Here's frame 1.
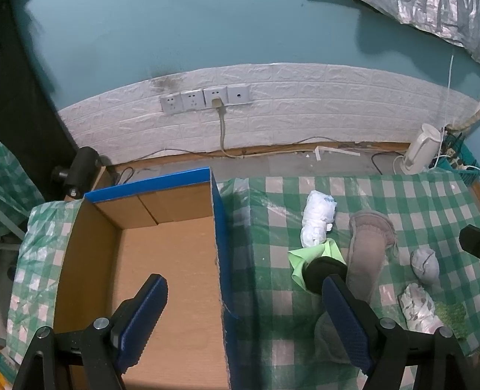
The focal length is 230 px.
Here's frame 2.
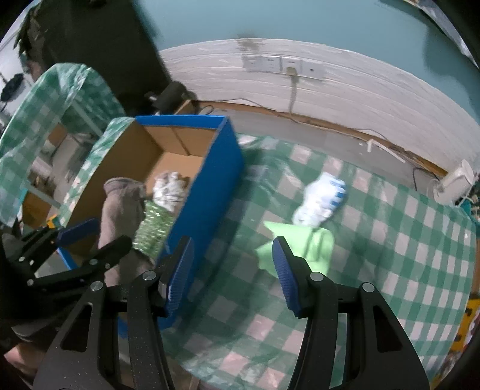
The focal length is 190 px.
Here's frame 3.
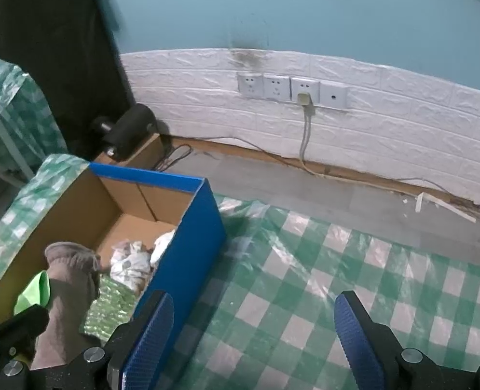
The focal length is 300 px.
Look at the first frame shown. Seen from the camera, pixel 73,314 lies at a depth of 21.9 centimetres.
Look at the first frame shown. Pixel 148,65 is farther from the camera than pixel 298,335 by 41.5 centimetres.
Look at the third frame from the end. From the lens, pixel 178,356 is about 25.1 centimetres away.
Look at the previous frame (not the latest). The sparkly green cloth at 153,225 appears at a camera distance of 25.1 centimetres.
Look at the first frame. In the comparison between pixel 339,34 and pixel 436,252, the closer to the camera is pixel 436,252.
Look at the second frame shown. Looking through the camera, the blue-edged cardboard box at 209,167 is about 21.7 centimetres away.
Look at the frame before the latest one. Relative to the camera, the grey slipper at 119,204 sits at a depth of 25.9 centimetres.
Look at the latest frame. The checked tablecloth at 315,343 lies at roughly 30.2 centimetres from the camera.
